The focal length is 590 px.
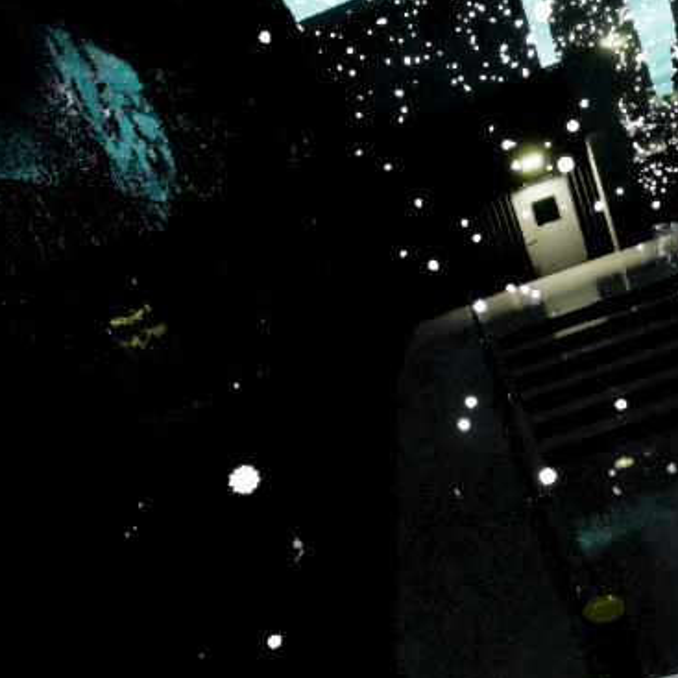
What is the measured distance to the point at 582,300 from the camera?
33.3ft

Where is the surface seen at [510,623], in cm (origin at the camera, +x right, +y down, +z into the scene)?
(145, 237, 461)

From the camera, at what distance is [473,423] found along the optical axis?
302 inches

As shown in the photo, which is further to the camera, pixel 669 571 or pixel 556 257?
pixel 556 257

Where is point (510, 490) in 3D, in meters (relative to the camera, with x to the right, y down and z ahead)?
(1.90, 1.65, 6.12)

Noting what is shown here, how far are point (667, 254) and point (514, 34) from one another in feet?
73.0

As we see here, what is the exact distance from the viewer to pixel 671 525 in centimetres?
518

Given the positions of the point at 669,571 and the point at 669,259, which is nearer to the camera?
the point at 669,571

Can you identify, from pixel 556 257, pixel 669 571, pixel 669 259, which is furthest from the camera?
pixel 556 257

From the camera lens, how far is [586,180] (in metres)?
15.2

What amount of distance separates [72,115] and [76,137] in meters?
0.29

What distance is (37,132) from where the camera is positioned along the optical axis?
6.24 metres

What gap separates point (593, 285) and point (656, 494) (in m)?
6.35

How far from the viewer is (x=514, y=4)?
95.4 ft

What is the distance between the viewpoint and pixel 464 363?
31.1 feet

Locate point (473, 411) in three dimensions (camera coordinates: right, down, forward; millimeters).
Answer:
(1925, 1008, 7975)

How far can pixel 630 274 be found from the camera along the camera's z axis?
10880 mm

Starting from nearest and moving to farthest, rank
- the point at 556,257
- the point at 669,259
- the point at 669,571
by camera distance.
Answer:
the point at 669,571 < the point at 669,259 < the point at 556,257

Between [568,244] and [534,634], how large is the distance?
518 inches

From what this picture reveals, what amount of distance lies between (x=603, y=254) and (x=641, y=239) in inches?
41.6

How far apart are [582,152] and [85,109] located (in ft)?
40.6

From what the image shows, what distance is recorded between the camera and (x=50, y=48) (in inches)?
278
